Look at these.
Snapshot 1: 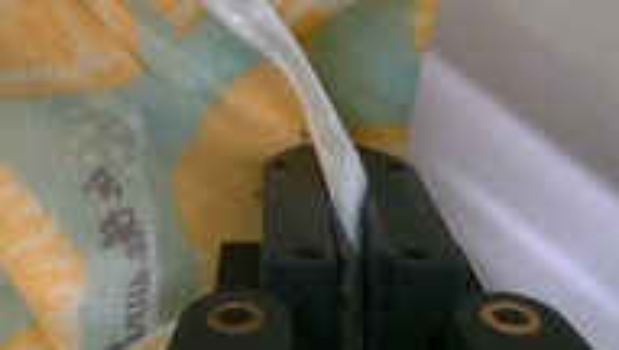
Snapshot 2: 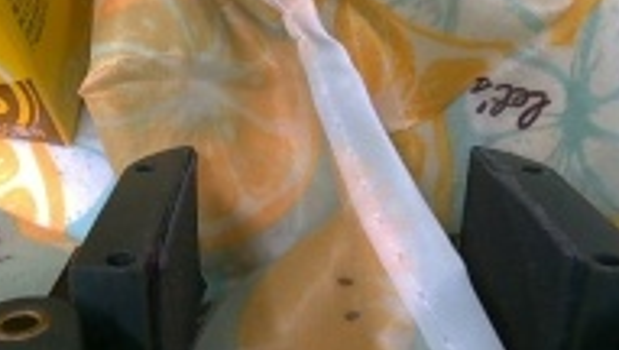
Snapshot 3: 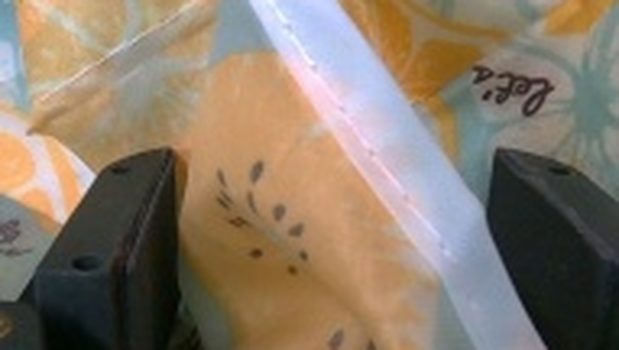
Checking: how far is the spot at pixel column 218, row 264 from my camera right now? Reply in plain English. Estimated at 7.7 cm.
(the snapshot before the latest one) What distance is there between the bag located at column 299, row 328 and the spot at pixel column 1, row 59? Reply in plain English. That's roughly 5.2 cm.
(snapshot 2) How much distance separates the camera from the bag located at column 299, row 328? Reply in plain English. 8.2 cm from the camera.
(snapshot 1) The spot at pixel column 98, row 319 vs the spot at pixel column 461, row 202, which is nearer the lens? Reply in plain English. The spot at pixel column 98, row 319 is nearer.
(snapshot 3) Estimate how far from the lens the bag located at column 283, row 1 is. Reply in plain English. That's 6.6 cm.
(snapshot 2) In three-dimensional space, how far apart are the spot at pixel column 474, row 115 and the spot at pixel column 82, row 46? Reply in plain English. approx 5.8 cm
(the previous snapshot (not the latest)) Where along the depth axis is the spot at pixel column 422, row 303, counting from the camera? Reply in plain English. Roughly 7.7 cm.
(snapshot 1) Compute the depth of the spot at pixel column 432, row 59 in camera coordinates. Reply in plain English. Roughly 14.5 cm from the viewpoint.
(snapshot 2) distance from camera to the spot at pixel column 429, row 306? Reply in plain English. Estimated at 7.6 cm.
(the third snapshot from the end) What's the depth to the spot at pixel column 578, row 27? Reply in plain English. Somewhere near 9.2 cm.
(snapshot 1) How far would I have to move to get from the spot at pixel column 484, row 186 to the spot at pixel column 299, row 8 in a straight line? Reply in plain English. Straight line: 5.7 cm.
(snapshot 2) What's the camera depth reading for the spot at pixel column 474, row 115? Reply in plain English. It's 9.5 cm away.
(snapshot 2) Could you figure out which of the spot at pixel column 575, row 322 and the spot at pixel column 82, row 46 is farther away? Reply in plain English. Farther: the spot at pixel column 82, row 46
